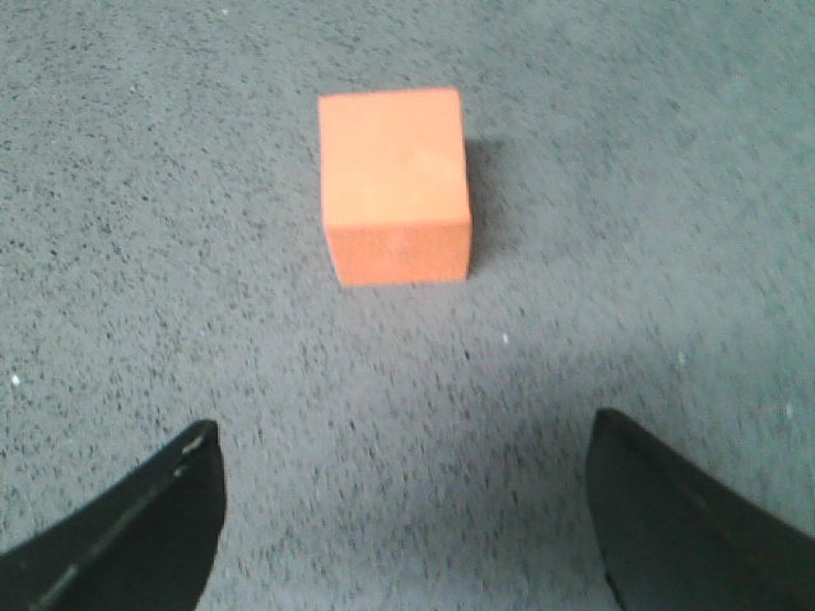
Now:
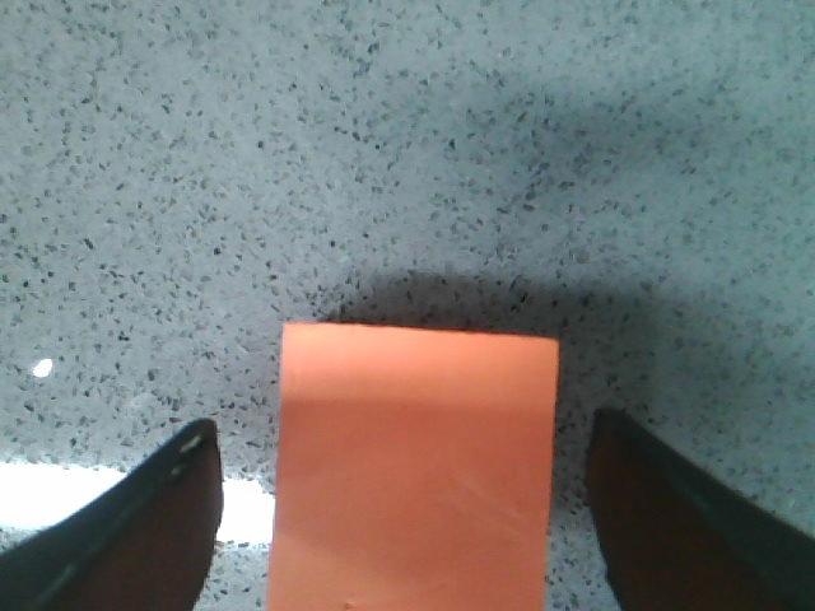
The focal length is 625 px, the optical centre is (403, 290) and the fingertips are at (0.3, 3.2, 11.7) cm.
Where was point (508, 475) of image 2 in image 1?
[441, 148]
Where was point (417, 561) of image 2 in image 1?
[400, 191]
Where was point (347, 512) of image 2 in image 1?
[360, 173]
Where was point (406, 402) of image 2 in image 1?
[386, 124]
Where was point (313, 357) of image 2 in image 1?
[336, 111]
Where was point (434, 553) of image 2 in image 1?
[408, 187]
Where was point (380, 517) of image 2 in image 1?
[378, 174]
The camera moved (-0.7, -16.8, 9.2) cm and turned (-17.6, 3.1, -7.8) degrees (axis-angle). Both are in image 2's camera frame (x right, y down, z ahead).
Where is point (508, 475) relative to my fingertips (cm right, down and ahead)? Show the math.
In image 1: (441, 148)
Lens distortion: small
Without the rotation = (441, 148) rotated by (17.6, -3.1, 7.8) degrees = (445, -70)
Parallax in y = -70 − 475 = -545 px
Pixels from centre = -70 − 290 = -360 px
Depth = (focal length × move down − pixels from centre × move ahead) ÷ parallax = (625 × (-16.8) − (-360) × 9.2) ÷ (-545) = (-10500 − (-3312)) ÷ (-545) = -7188 ÷ (-545) = 13.2 cm
Right of the camera = (x − centre x) × depth ÷ focal length = (508 − 403) × 13.2 ÷ 625 = 2.2 cm
Down from the camera = (y − centre y) × depth ÷ focal length = (475 − 290) × 13.2 ÷ 625 = 3.9 cm
Offset = (right, down, depth) − fingertips = (2.2, 3.9, 13.2) − (0.3, 3.2, 11.7) = (1.9, 0.7, 1.5) cm
Between the fingers? maybe
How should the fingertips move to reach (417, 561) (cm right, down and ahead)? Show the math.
In image 1: (400, 191)
Lens distortion: small
Without the rotation = (400, 191) rotated by (17.6, -3.1, 7.8) degrees = (393, -25)
Parallax in y = -25 − 561 = -586 px
Pixels from centre = -25 − 290 = -315 px
Depth = (focal length × move down − pixels from centre × move ahead) ÷ parallax = (625 × (-16.8) − (-315) × 9.2) ÷ (-586) = (-10500 − (-2898)) ÷ (-586) = -7602 ÷ (-586) = 13.0 cm
Right of the camera = (x − centre x) × depth ÷ focal length = (417 − 403) × 13.0 ÷ 625 = 0.3 cm
Down from the camera = (y − centre y) × depth ÷ focal length = (561 − 290) × 13.0 ÷ 625 = 5.6 cm
Offset = (right, down, depth) − fingertips = (0.3, 5.6, 13.0) − (0.3, 3.2, 11.7) = (0.0, 2.4, 1.3) cm
Between the fingers? no
